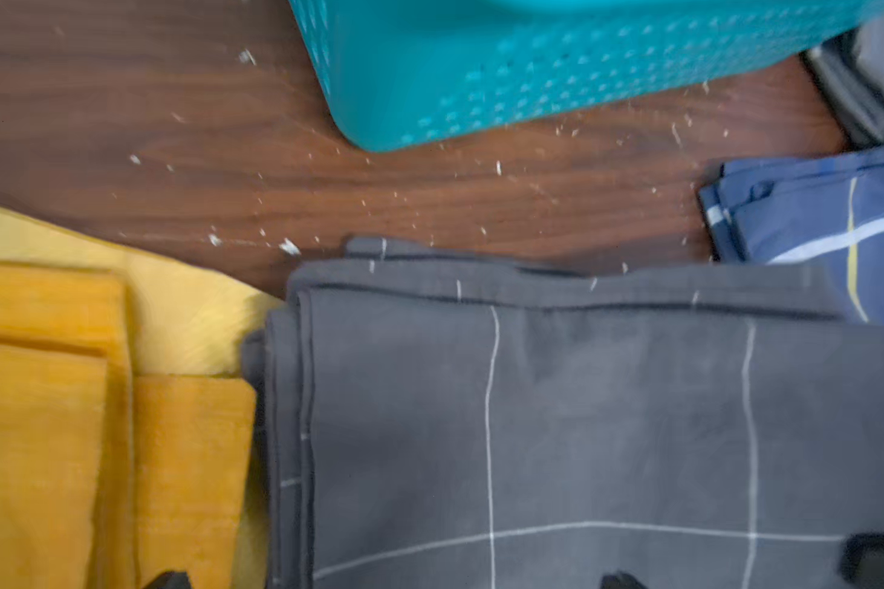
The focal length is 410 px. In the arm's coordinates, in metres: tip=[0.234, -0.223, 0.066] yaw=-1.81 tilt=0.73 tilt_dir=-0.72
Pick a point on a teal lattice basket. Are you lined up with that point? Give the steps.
Teal lattice basket: pixel (451, 46)
Spot straight below the gripper: (360, 525)
Gap right in the picture ≈ 0.006 m
Gap up in the picture ≈ 0.112 m
Picture right, in the arm's axes = (cos(yaw), sin(yaw)) = (cos(-1.81), sin(-1.81)) = (-0.237, -0.972)
Picture up, in the arm's axes = (-sin(yaw), cos(yaw)) = (0.972, -0.237)
Move = gap right × picture right + gap up × picture up = 0.006 × (-0.237, -0.972) + 0.112 × (0.972, -0.237) = (0.107, -0.032) m
Goal = tip + move = (0.234, -0.223) + (0.107, -0.032) = (0.341, -0.255) m
Distance to move = √(0.107² + (-0.032)²) = 0.112 m
Lined up (within 0.02 m)? 0.112 ≥ 0.02, so no
